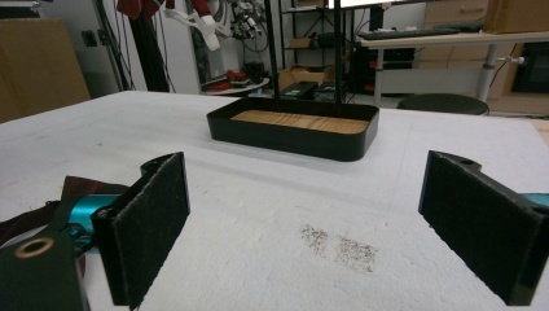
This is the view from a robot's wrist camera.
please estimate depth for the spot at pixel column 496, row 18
1.16 meters
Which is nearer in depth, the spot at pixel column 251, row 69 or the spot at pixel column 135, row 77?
the spot at pixel column 135, row 77
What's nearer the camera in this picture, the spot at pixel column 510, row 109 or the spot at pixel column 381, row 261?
the spot at pixel column 381, row 261
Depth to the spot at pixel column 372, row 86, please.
2.58 meters
